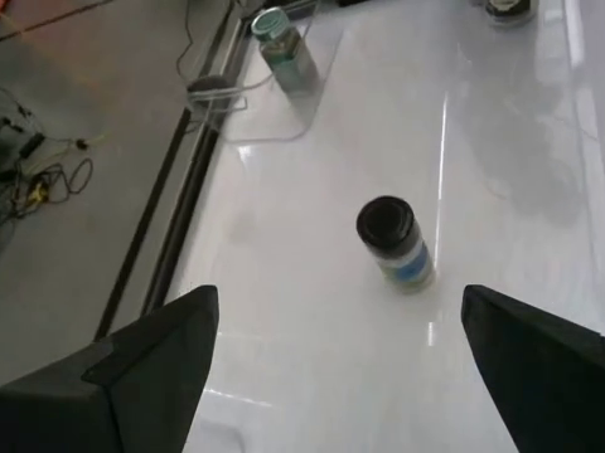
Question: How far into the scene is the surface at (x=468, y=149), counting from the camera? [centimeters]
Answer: 42.9 cm

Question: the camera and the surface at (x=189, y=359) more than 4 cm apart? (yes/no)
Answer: Yes

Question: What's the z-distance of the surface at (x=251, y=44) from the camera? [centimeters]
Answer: 68.4 cm

